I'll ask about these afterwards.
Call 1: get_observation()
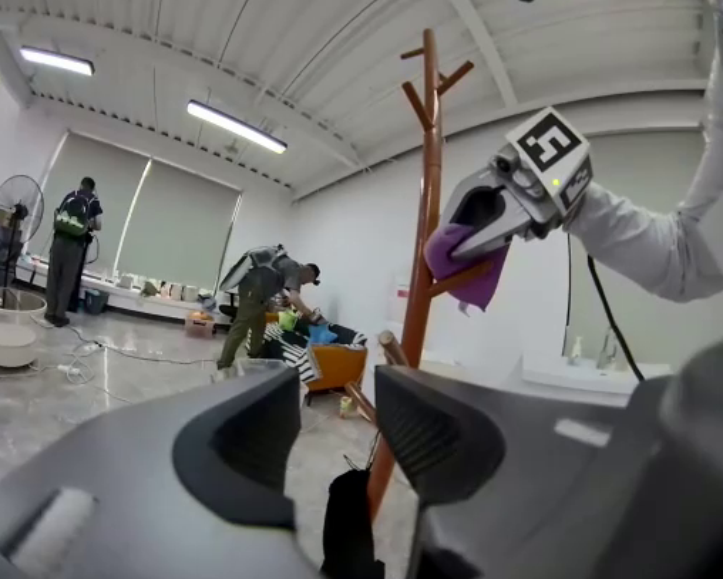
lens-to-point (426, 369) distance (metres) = 1.21
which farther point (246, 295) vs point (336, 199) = point (336, 199)
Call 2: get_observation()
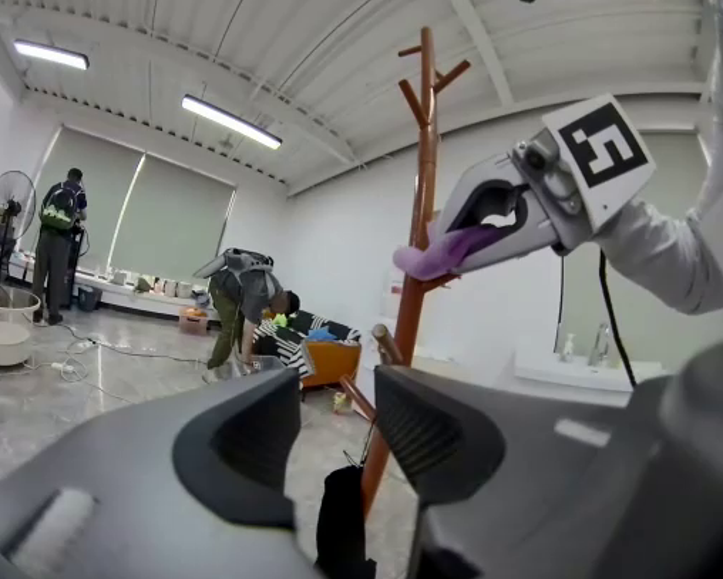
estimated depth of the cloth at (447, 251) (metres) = 0.18
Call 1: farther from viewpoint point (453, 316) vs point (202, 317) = point (202, 317)
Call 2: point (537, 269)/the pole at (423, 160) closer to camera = pole at (423, 160)
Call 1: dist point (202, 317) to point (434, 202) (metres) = 3.23
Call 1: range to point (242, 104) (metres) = 1.44
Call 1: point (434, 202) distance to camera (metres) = 0.30
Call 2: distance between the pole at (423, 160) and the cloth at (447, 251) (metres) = 0.22
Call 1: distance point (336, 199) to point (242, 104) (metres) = 1.72
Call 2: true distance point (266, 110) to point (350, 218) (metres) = 1.53
